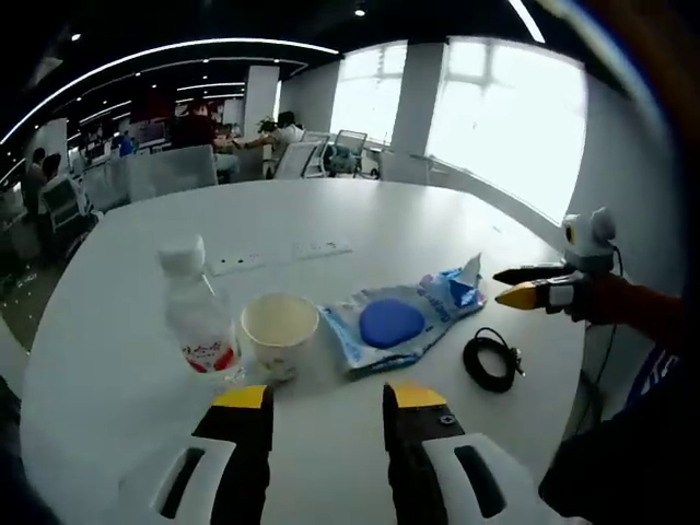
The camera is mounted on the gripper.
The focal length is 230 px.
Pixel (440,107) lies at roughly 76 in from the camera.
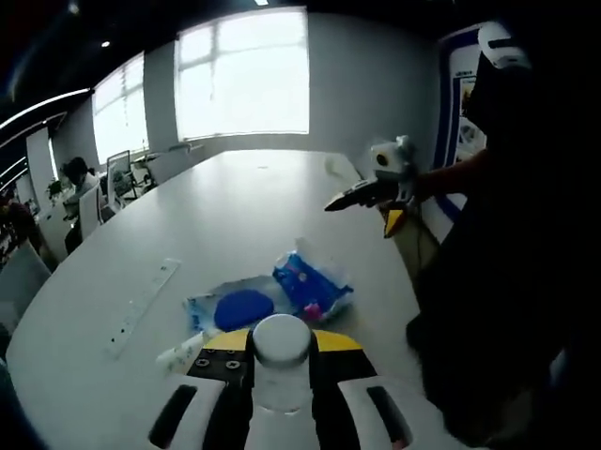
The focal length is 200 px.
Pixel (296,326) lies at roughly 4 in from the camera.
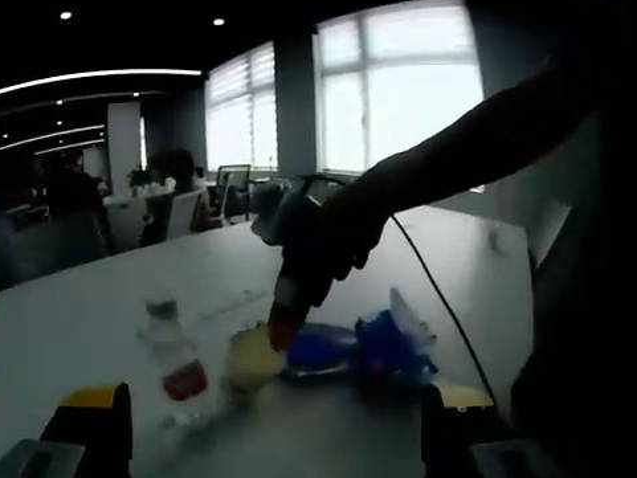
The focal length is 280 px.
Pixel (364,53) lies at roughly 89 in from the camera.
